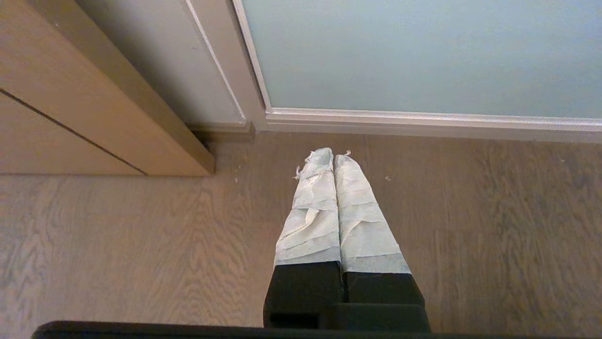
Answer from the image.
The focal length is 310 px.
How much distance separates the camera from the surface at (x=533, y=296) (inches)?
25.0 in.
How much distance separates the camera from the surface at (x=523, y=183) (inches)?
28.2 in.
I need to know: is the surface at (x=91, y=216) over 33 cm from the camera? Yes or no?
Yes.
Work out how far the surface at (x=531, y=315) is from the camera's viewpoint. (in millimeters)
623 mm.
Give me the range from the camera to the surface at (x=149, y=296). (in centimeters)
66.7 cm.
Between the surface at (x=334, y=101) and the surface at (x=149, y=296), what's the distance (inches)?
23.2 in.
